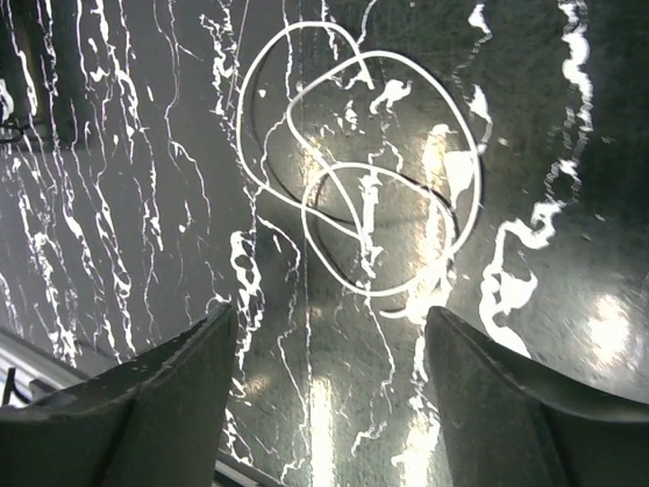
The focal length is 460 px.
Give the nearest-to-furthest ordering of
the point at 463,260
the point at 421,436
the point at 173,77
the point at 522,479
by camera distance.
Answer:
1. the point at 522,479
2. the point at 463,260
3. the point at 421,436
4. the point at 173,77

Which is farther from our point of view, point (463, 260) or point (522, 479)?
point (463, 260)

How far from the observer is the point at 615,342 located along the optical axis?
188 millimetres

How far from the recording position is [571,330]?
0.198 m

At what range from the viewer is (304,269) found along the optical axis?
27.9 cm

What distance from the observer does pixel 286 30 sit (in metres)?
0.242

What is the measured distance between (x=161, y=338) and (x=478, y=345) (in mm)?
346

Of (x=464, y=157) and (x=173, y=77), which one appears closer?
(x=464, y=157)

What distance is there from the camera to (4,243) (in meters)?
0.533

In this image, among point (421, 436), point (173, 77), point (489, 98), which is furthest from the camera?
point (173, 77)

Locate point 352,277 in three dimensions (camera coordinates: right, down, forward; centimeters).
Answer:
(1.6, 1.9, 25.9)

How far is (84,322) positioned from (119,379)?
0.442 meters

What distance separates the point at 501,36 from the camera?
0.605ft

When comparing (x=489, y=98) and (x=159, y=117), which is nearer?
(x=489, y=98)

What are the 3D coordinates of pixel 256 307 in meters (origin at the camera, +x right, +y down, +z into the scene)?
(-0.046, 0.044, 0.313)

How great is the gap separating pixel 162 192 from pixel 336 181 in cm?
15.5

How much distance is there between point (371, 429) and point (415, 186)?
15.7cm

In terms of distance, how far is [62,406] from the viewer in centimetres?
6.9

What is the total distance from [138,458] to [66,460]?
0.021 metres

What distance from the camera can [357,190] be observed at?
0.242 m

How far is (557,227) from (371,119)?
100 mm

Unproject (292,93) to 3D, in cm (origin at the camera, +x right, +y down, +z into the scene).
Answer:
(-1.7, -8.2, 25.0)

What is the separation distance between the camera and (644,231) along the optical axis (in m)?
0.172
